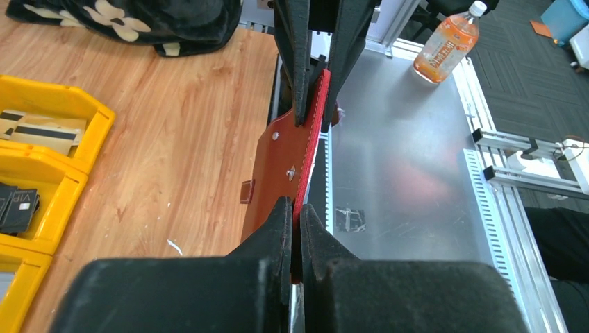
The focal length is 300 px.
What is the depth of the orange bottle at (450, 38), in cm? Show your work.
Actual span ≈ 9.5 cm
Opposite edges: (437, 27), (467, 52)
Apparent span = √((467 − 437)² + (52 − 27)²) = 39 px
Depth = focal length × actual span / apparent span = 300 × 9.5 / 39 = 73.1 cm
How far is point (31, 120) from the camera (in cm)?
48.2
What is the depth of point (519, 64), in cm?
267.9
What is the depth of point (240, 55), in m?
0.686
